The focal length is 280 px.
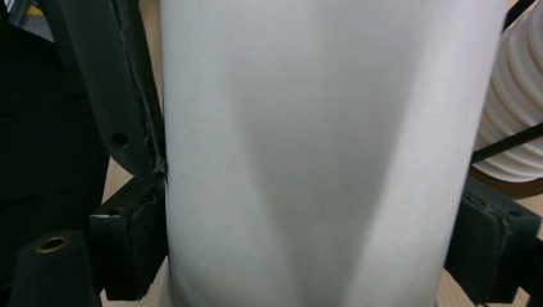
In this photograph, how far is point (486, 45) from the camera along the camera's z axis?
4.4 cm

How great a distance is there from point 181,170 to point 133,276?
3.0 centimetres

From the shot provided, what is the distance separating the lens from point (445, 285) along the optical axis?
0.553 ft

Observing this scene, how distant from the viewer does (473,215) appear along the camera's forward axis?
6.3 centimetres

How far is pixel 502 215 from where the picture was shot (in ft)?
0.188

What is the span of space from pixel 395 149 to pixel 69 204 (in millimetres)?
198

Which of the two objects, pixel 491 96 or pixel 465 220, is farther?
pixel 491 96

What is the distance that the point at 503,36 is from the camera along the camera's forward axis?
15.5cm

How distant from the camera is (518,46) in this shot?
14.0cm

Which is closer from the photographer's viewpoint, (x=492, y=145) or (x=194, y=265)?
(x=194, y=265)

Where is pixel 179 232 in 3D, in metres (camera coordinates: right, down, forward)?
(-0.020, 0.017, 0.060)

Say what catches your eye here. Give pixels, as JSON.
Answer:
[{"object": "dark brown ring", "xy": [512, 188]}]

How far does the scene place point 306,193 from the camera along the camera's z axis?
0.050m

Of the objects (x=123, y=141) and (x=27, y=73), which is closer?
(x=123, y=141)

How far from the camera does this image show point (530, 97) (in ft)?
0.445

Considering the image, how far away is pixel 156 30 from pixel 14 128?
0.412 feet

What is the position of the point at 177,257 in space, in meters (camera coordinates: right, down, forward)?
(-0.022, 0.024, 0.064)

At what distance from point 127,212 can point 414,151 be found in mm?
60
